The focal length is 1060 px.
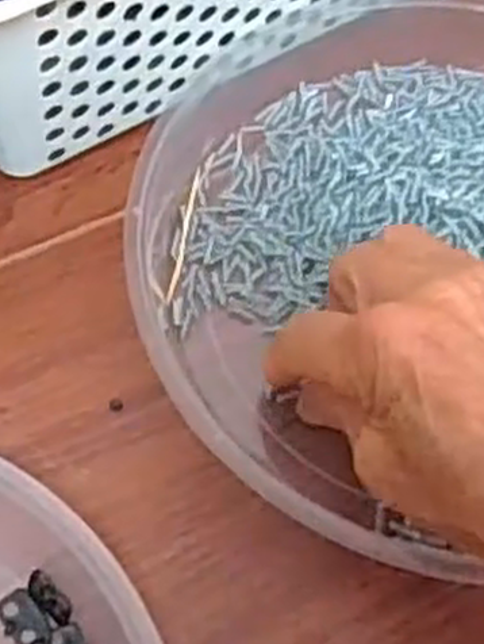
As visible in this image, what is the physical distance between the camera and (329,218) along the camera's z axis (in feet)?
1.32

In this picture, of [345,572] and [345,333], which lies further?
[345,572]

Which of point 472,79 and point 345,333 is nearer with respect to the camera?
point 345,333

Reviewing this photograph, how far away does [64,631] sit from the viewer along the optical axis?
33.7 cm

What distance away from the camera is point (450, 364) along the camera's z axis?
0.966 feet

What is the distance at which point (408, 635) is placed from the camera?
35.0 cm

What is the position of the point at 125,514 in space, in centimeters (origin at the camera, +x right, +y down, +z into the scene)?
(-4.0, 6.4, 36.3)

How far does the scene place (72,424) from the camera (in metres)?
0.38

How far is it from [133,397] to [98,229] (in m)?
0.07

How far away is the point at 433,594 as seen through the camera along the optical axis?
0.35 m

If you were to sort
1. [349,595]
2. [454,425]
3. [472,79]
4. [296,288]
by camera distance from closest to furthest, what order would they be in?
1. [454,425]
2. [349,595]
3. [296,288]
4. [472,79]

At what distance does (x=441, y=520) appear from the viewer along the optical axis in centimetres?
30.1

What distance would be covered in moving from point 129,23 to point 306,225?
0.338 feet

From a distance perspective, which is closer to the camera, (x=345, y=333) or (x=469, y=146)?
(x=345, y=333)

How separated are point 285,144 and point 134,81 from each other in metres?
0.07

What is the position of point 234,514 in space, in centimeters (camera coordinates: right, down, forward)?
(-0.3, 6.3, 36.3)

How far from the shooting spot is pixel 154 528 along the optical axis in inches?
14.17

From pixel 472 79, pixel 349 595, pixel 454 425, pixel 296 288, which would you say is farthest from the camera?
pixel 472 79

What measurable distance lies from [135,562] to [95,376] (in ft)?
0.23

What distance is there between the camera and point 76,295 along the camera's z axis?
0.40m

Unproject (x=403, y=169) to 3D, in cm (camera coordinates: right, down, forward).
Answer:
(6.0, -5.7, 39.9)

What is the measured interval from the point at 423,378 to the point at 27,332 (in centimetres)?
16.4

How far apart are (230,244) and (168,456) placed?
8.6cm
